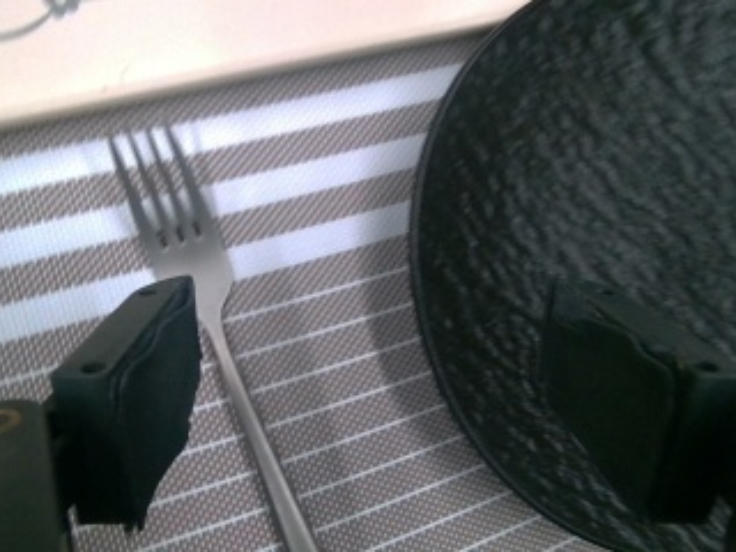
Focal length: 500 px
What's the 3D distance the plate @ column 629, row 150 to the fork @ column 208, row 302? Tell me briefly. 0.166 m
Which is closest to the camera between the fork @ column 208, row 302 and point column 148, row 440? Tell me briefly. That's point column 148, row 440.
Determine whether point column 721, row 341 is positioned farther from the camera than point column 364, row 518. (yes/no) Yes.
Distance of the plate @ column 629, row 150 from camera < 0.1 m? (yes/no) No.
